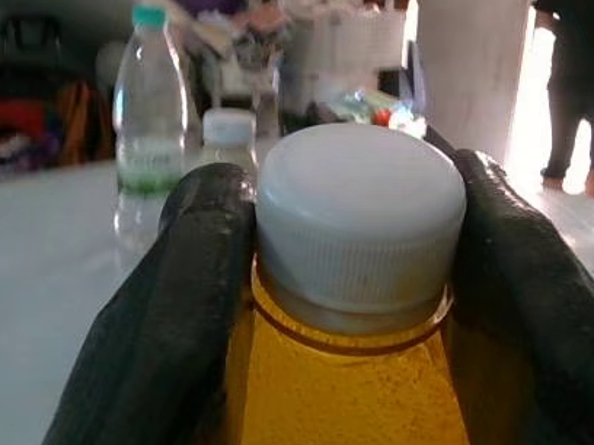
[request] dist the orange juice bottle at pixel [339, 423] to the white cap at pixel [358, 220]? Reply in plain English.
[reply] A string stretched from the orange juice bottle at pixel [339, 423] to the white cap at pixel [358, 220] would measure 3.2 centimetres.
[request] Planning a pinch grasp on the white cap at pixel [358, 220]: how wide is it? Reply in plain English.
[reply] Edge to edge, the white cap at pixel [358, 220] spans 2.6 centimetres.
